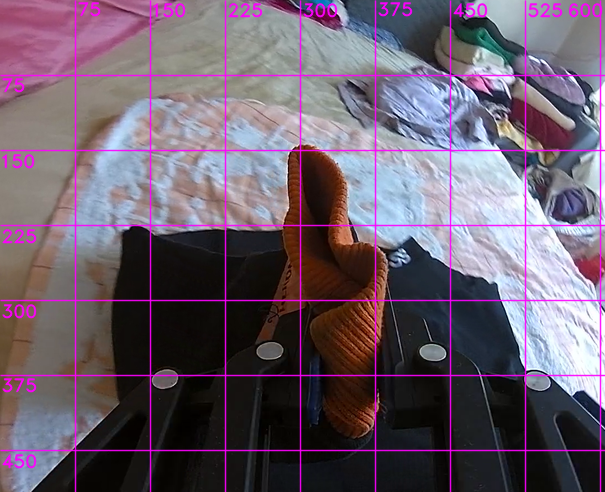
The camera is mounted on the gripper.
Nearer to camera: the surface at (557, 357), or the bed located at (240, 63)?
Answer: the surface at (557, 357)
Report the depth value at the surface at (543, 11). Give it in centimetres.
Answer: 158.9 cm
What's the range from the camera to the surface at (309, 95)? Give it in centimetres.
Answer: 72.2 cm
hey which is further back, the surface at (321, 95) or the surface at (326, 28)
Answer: the surface at (326, 28)
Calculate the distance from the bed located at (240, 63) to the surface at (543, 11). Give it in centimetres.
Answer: 247.4 cm
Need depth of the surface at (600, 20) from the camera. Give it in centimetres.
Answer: 133.0 cm
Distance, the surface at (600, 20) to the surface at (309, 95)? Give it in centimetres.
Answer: 255.5 cm
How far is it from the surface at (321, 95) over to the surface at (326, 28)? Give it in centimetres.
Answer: 84.2 cm
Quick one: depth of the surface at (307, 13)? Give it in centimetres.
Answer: 134.3 cm
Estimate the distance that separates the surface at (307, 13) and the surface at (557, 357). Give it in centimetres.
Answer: 163.7 cm
